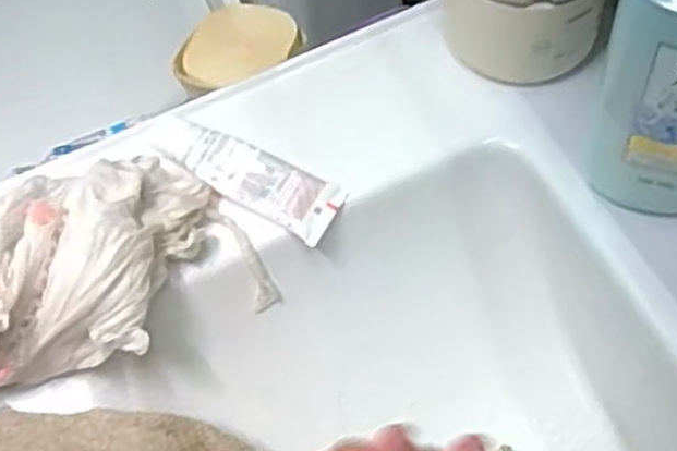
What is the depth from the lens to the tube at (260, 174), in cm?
55.8
